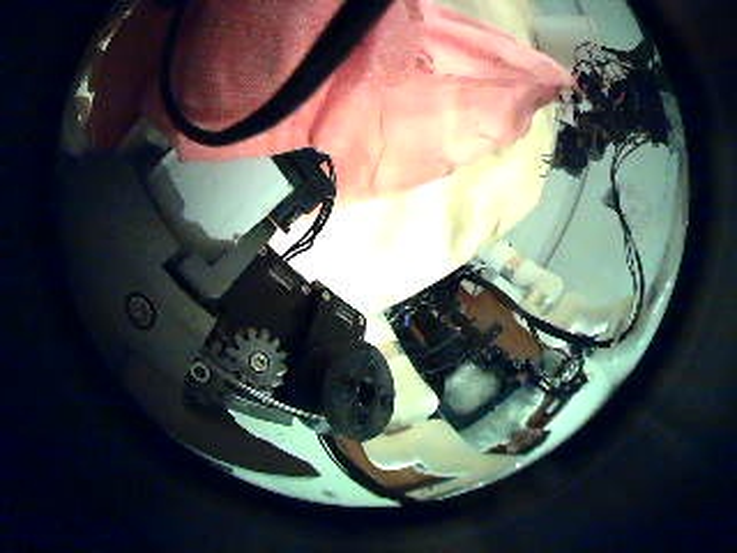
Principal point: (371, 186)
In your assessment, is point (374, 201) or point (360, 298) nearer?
point (374, 201)

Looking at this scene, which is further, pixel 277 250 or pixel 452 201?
pixel 452 201

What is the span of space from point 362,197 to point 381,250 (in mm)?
111

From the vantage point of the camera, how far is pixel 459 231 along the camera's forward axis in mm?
358

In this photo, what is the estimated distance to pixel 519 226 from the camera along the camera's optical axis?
108.8 cm

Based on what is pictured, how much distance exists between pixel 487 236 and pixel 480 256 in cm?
13.2

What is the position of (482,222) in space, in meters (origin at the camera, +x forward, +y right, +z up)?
(0.388, 0.280, -0.090)

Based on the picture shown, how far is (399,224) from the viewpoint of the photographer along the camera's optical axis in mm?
279

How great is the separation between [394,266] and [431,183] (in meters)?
0.173

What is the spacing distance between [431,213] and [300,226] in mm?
216

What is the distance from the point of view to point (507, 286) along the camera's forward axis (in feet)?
3.946

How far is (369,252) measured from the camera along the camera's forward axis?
0.278 meters

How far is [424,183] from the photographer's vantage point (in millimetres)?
266

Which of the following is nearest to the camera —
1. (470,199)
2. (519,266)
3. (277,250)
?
(277,250)

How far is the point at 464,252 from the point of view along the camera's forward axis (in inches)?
16.05

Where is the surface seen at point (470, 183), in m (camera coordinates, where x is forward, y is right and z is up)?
(0.311, 0.194, 0.007)

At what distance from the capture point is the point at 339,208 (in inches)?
8.93

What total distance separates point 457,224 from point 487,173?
0.410ft

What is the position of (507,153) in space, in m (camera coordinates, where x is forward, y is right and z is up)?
(0.331, 0.314, 0.077)

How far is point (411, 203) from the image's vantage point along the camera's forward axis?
271 millimetres

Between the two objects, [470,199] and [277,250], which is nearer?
[277,250]

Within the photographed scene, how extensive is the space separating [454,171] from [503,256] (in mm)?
392

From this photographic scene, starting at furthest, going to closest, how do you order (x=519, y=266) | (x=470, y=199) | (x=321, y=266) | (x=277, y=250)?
1. (x=519, y=266)
2. (x=470, y=199)
3. (x=321, y=266)
4. (x=277, y=250)
